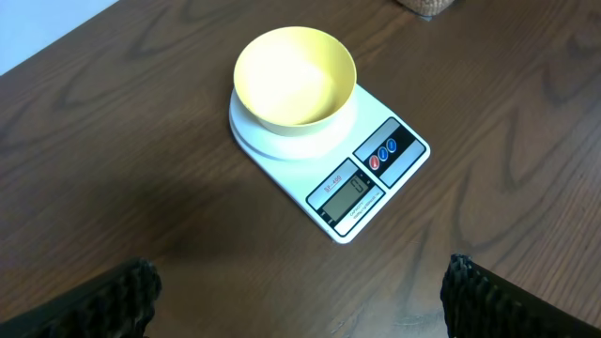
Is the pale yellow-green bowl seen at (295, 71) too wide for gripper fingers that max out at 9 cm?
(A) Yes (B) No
A
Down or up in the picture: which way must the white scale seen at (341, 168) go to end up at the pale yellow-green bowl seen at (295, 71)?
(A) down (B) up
B
